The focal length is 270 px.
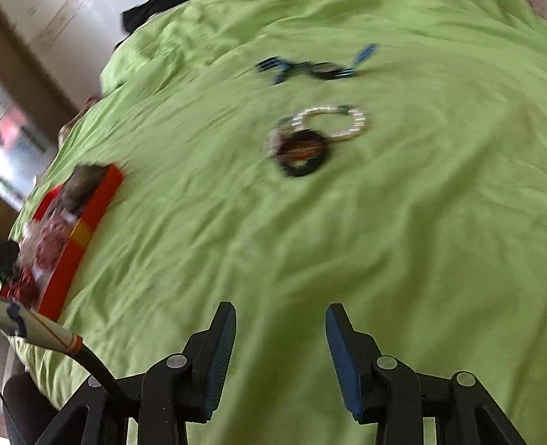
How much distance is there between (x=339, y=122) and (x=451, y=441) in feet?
0.880

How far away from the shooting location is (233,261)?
0.199 m

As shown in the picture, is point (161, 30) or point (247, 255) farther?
point (161, 30)

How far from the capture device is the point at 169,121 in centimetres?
41.4

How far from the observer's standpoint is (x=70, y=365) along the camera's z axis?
7.76 inches

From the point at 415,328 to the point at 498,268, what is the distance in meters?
0.067

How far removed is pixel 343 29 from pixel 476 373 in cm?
52.7

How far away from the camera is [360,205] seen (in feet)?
0.611

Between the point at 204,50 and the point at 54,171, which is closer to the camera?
the point at 204,50

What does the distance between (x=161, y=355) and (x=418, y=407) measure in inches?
6.86

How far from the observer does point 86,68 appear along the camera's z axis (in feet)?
2.998

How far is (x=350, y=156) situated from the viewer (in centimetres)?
22.3

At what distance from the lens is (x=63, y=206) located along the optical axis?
0.300 metres

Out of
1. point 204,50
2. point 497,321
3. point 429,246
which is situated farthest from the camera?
point 204,50

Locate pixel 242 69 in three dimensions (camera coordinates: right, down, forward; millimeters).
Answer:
(-56, -274, 431)

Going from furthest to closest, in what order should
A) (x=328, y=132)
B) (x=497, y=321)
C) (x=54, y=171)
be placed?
(x=54, y=171) → (x=328, y=132) → (x=497, y=321)

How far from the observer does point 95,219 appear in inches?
12.31

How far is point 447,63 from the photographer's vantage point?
25.4 cm

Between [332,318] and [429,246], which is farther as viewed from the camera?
[429,246]

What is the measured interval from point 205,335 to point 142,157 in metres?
0.361

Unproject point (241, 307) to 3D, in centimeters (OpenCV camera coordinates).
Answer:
(-2.1, 5.5, 17.2)

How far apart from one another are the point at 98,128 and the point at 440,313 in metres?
0.771

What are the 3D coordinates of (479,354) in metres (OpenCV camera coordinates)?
(0.106, 0.066, 0.098)
